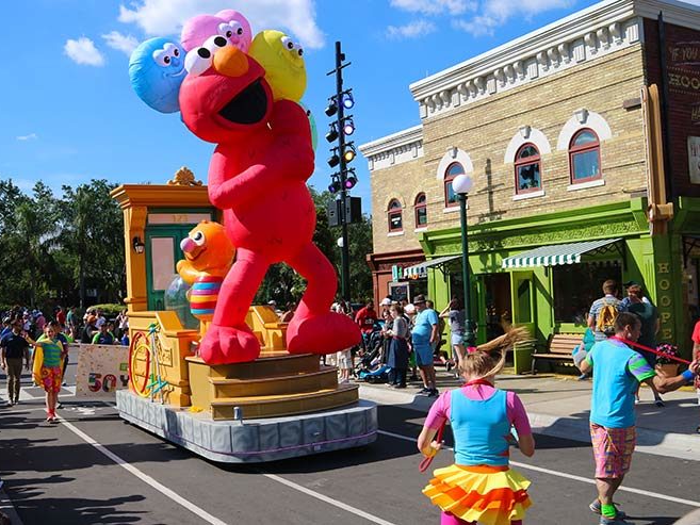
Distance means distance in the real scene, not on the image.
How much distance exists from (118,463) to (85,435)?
2238mm

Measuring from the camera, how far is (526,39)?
48.7ft

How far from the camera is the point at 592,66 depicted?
13699 mm

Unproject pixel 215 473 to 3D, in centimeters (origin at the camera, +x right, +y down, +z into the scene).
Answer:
(-143, 224, 751)

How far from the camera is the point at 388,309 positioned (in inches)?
567

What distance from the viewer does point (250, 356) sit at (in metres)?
7.86

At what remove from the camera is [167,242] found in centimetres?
1155

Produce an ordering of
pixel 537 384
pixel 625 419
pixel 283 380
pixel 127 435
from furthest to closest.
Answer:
pixel 537 384, pixel 127 435, pixel 283 380, pixel 625 419

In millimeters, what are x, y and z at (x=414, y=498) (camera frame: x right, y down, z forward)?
(575, 2095, 6302)

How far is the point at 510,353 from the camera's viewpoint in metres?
15.6

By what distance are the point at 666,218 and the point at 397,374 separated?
5421mm

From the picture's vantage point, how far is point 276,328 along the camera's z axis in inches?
387

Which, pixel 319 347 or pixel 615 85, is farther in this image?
pixel 615 85

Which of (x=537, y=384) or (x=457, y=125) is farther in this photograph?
(x=457, y=125)

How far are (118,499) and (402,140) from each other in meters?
17.3

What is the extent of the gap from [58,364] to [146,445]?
2.82m

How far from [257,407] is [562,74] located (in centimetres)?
1004

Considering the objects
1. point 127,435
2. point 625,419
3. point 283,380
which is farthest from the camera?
point 127,435

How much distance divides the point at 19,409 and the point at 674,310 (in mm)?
11873

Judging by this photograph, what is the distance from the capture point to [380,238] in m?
22.9

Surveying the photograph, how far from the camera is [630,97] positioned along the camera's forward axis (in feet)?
42.8

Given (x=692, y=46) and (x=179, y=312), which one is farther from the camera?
(x=692, y=46)

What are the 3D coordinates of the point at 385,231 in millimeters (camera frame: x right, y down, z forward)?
(1121, -987, 22715)
